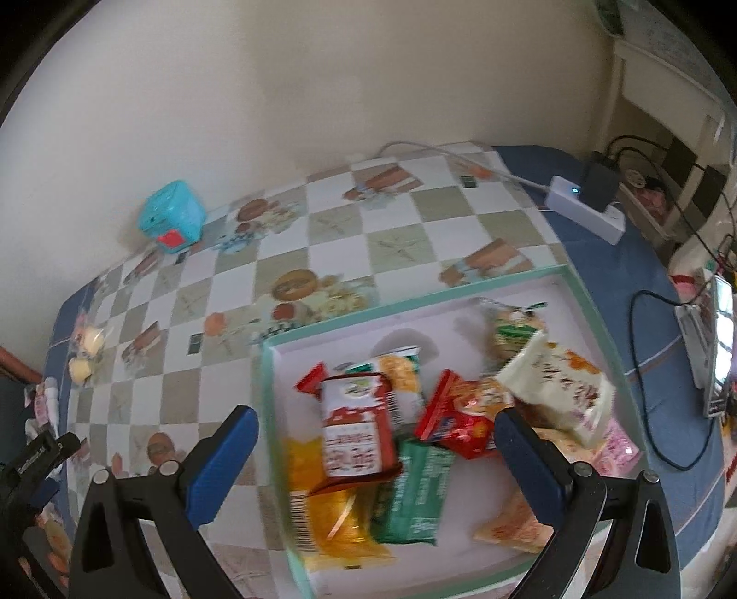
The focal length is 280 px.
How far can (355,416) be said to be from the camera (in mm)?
162

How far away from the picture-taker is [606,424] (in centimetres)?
13.2

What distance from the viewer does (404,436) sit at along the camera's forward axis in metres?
0.18

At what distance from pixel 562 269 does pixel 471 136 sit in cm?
28.3

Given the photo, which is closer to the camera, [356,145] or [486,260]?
[486,260]

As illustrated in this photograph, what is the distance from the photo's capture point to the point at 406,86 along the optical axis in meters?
0.28

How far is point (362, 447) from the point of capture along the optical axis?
5.97 inches

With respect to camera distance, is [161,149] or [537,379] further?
[161,149]

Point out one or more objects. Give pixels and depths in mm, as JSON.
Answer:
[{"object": "green-rimmed tray", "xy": [462, 292], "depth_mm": 232}, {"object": "red-and-white packet", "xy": [357, 431], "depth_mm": 157}, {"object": "turquoise box", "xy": [172, 222], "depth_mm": 305}]

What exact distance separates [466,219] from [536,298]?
12.4 centimetres

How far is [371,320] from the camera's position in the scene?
239 millimetres

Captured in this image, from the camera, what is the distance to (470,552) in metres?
0.15

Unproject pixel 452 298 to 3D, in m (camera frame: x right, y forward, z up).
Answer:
(0.067, 0.236, 0.023)

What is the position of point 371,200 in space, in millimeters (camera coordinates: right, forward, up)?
(-3, 334, 157)

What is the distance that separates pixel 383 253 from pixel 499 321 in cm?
13.9

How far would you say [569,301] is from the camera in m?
0.23

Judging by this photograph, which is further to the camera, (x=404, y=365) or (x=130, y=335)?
(x=130, y=335)

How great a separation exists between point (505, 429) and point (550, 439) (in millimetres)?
87
